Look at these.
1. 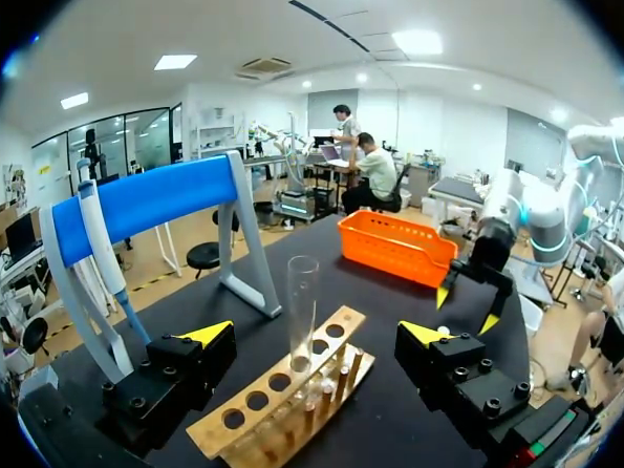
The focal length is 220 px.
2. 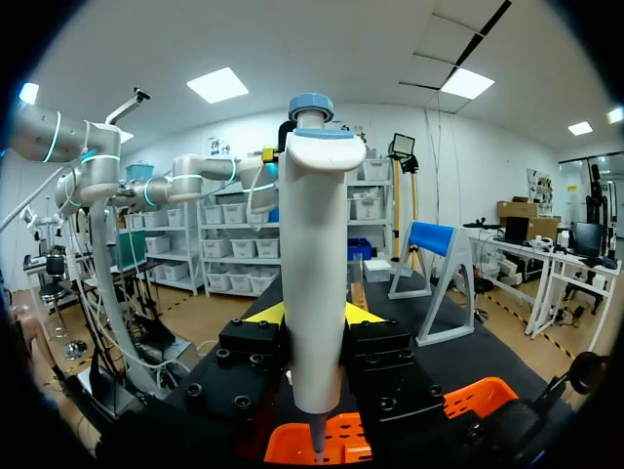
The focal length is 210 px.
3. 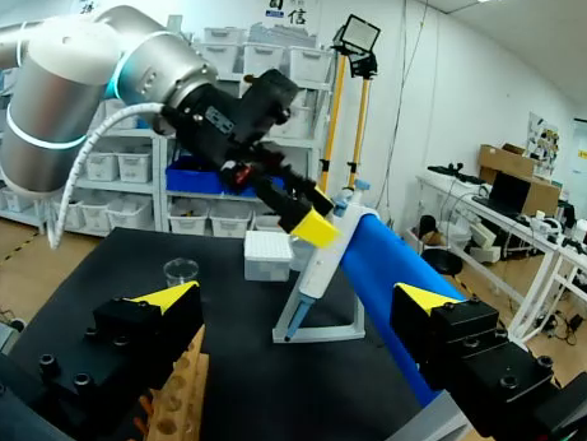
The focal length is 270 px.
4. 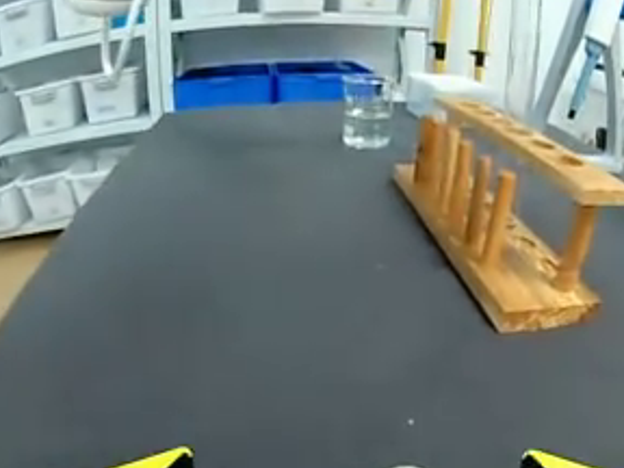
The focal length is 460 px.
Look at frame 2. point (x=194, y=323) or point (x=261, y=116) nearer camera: point (x=194, y=323)
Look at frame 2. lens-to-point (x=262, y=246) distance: 2343 millimeters
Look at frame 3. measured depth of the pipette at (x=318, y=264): 295 millimeters
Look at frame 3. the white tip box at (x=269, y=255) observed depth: 586 millimeters
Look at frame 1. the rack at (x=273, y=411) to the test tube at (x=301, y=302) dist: 114 millimeters
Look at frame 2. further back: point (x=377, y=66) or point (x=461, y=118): point (x=461, y=118)
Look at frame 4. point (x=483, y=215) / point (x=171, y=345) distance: 200 millimeters
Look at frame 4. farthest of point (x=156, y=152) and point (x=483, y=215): point (x=156, y=152)
